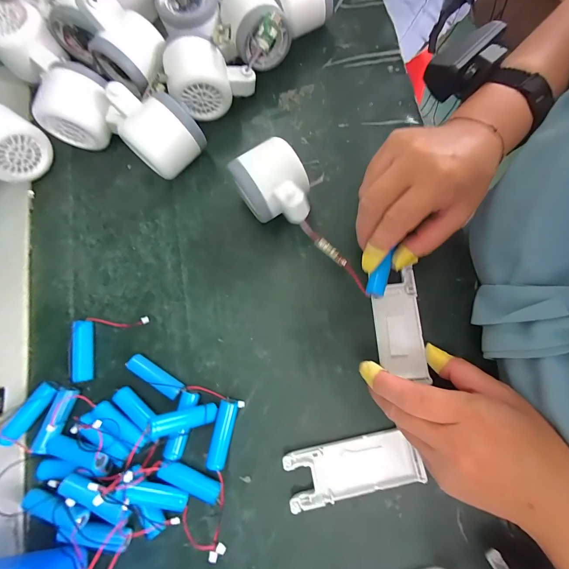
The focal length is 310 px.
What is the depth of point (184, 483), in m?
0.231
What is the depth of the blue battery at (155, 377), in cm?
26.1
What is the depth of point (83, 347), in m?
0.259
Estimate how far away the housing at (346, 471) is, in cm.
24.4
